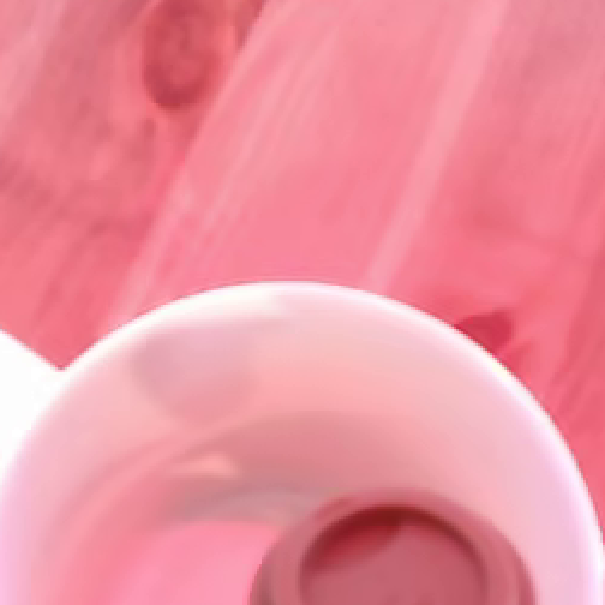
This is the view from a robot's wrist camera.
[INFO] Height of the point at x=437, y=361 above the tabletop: 3.0 inches
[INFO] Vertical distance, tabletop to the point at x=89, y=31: 0.0 inches
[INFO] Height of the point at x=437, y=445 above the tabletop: 2.4 inches
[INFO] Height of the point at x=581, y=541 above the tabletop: 3.1 inches
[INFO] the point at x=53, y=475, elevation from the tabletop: 2.9 inches
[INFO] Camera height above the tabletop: 8.6 inches
